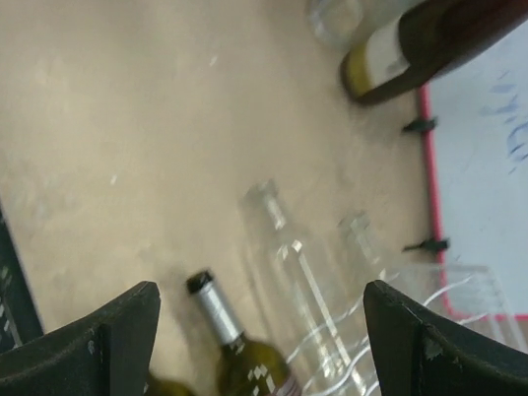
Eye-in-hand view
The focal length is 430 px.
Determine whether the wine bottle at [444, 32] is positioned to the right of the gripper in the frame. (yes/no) yes
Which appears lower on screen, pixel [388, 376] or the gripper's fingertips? pixel [388, 376]
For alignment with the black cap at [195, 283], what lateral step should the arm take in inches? 2.5 in to the left
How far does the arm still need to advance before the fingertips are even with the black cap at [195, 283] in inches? 5.3 in
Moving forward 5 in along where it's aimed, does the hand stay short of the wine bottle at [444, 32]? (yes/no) yes
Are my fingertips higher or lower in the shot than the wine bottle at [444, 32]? lower
